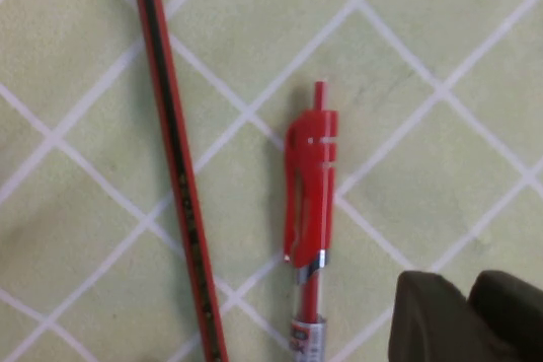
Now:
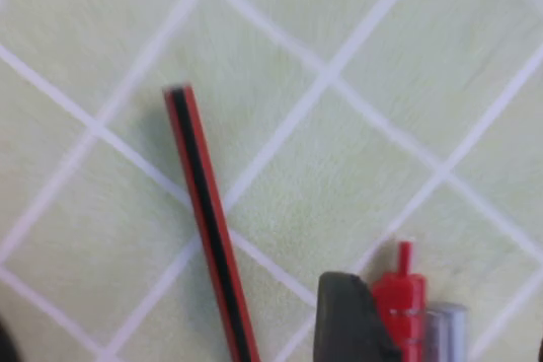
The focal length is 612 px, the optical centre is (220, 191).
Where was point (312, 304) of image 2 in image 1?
[239, 109]
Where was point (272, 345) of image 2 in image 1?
[199, 143]
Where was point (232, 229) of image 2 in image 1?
[173, 36]
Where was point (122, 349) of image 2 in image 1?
[68, 134]
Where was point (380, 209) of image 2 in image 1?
[302, 29]
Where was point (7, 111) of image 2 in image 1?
out of view
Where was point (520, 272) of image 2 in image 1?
[412, 95]
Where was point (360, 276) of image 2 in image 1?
[279, 87]
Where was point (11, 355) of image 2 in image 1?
out of view
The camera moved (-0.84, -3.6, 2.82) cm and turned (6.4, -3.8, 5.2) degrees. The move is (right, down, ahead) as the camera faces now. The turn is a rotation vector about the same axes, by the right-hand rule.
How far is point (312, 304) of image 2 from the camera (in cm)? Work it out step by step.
Match in image 1: (239, 109)
Lens distortion: small
Corrected for the turn = (239, 109) rotated by (-6.4, 3.8, -5.2) degrees = (275, 174)
Parallax in y = 174 - 304 = -130 px
Pixels from centre = 174 - 191 = -17 px
Depth = (focal length × move down - pixels from centre × move ahead) / parallax = (612 × (-3.6) - (-17) × 2.82) / (-130) = (-2203.2 - (-47.94)) / (-130) = -2155.26 / (-130) = 16.6 cm
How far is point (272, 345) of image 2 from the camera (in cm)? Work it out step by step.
Match in image 1: (199, 143)
Lens distortion: small
Corrected for the turn = (199, 143) rotated by (-6.4, 3.8, -5.2) degrees = (238, 212)
Parallax in y = 212 - 345 = -133 px
Pixels from centre = 212 - 191 = 21 px
Depth = (focal length × move down - pixels from centre × move ahead) / parallax = (612 × (-3.6) - 21 × 2.82) / (-133) = (-2203.2 - 59.22) / (-133) = -2262.42 / (-133) = 17.0 cm
